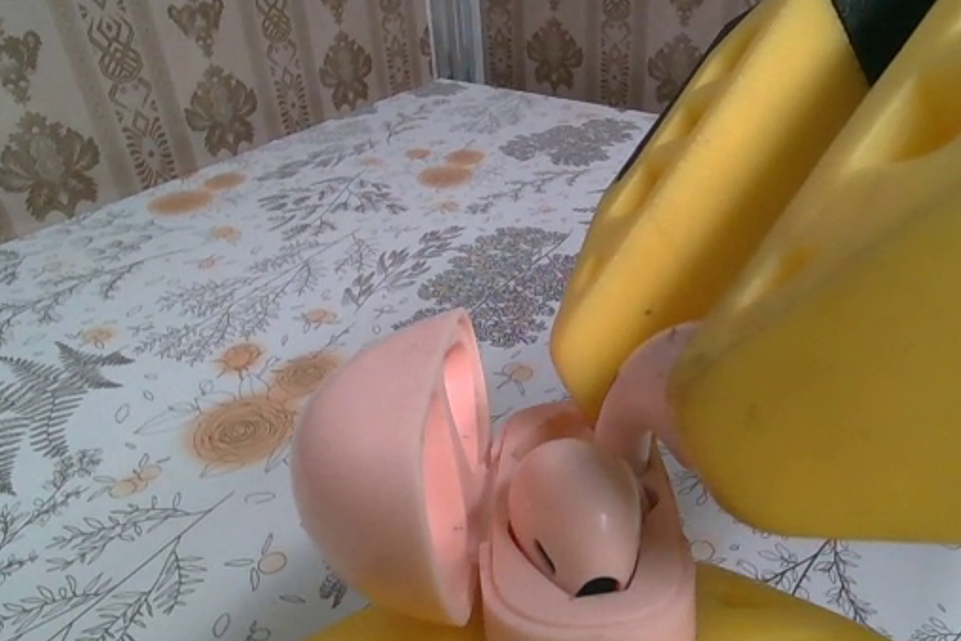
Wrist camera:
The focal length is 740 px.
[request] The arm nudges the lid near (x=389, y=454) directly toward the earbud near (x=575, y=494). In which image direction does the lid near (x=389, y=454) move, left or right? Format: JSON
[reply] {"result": "right"}
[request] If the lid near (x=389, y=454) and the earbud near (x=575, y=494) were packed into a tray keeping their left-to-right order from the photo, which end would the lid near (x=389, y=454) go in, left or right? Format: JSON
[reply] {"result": "left"}
